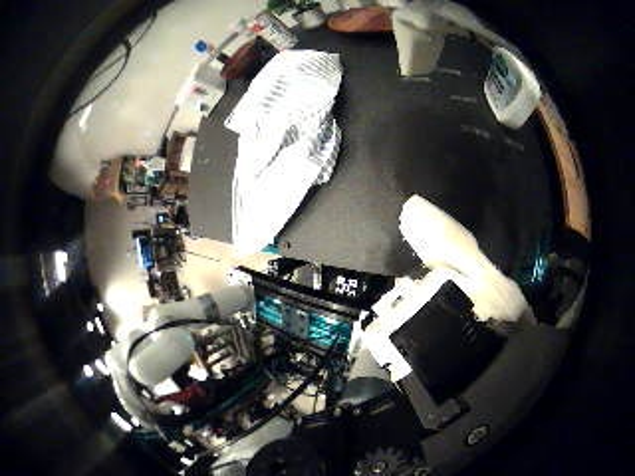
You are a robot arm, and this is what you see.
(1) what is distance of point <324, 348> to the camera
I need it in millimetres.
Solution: 360 millimetres, roughly.
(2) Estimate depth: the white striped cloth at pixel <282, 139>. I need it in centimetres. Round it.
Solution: About 21 centimetres.
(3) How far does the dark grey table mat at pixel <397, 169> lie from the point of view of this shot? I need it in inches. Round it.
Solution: About 7 inches from the camera.
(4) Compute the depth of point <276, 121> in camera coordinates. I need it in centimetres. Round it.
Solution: 20 centimetres, roughly.
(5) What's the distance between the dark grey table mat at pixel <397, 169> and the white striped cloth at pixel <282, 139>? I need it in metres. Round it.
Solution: That's roughly 0.17 metres.
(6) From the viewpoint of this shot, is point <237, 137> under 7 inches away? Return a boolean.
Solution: false
